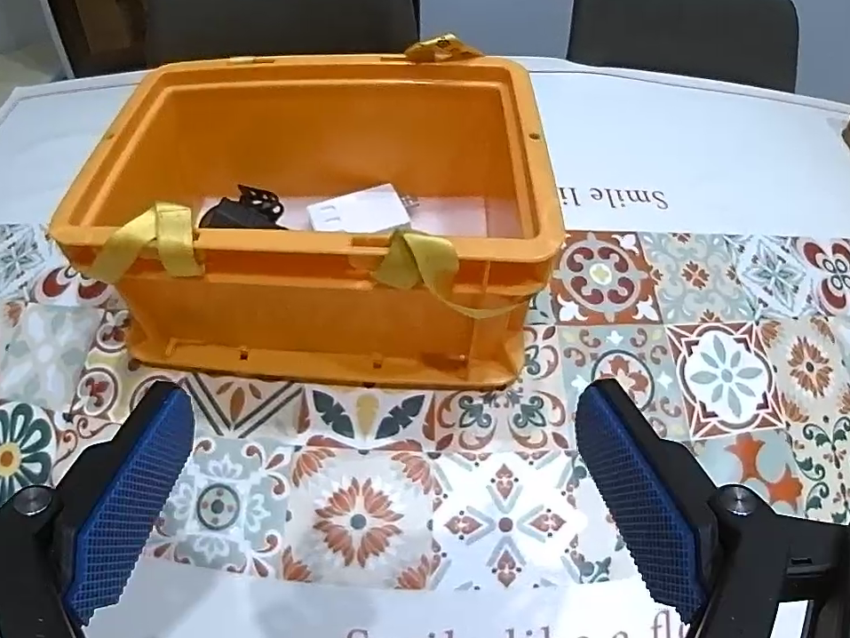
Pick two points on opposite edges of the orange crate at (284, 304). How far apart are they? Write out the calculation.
Actual size ≈ 23.2 cm
Edges: (304, 379), (310, 57)
Size in pixels = √((310 - 304)² + (379 - 57)²) = 322 px
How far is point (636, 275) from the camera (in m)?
0.427
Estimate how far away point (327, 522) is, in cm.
30.8
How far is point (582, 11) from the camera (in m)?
0.627
